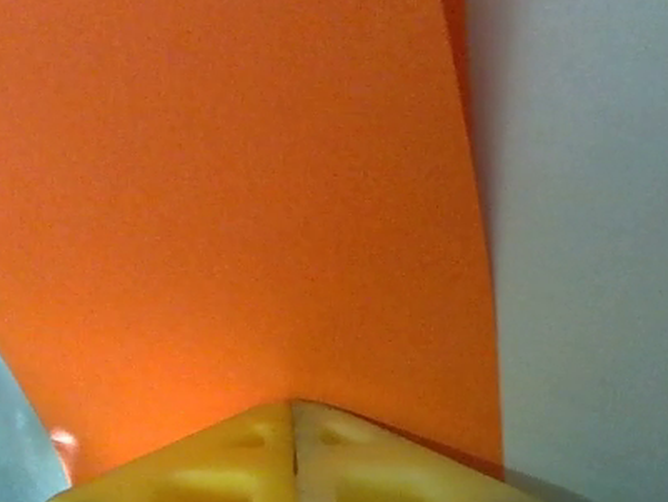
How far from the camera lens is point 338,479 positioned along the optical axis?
0.07m

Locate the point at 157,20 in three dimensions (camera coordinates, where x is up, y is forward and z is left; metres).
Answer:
(0.026, 0.071, 0.020)

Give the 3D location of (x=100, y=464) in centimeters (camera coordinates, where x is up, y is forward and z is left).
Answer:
(-4.2, 12.9, 4.6)

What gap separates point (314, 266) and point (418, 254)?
13mm

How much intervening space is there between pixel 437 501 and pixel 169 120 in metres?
0.05

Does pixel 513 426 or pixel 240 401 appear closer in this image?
pixel 513 426

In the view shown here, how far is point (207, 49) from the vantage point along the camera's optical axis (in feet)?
0.23

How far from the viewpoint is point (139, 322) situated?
0.324 feet

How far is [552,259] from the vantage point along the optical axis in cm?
6.5

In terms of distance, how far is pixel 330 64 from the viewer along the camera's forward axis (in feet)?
0.22

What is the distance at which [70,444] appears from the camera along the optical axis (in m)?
0.13

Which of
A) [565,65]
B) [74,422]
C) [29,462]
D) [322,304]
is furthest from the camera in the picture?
[29,462]

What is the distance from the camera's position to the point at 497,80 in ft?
0.20

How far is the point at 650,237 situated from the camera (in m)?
0.06

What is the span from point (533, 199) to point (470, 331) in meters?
0.02

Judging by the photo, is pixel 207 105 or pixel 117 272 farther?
pixel 117 272

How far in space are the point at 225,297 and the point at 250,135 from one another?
0.079ft

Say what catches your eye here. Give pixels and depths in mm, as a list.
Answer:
- paper (144, 105): 78 mm
